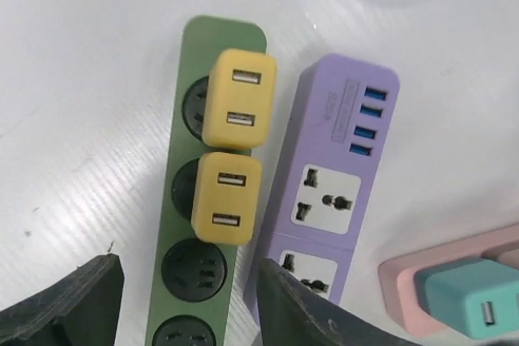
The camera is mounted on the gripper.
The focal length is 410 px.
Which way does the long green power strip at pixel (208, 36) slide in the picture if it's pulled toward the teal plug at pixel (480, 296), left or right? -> right
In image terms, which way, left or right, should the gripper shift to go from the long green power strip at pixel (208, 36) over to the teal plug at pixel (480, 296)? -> right
